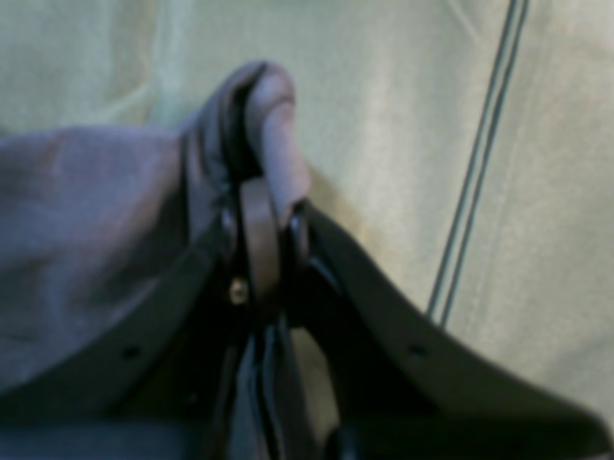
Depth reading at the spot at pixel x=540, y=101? Approx. 14.5cm
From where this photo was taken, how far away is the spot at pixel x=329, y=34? Approx. 13.6cm
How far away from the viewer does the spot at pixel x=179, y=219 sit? Approx. 12.0cm
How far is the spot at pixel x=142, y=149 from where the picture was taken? Approx. 11.5cm
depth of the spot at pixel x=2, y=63 Approx. 12.3cm
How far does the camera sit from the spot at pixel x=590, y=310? Approx. 14.8cm
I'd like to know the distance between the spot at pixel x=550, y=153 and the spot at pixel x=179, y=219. Approx. 14.5cm
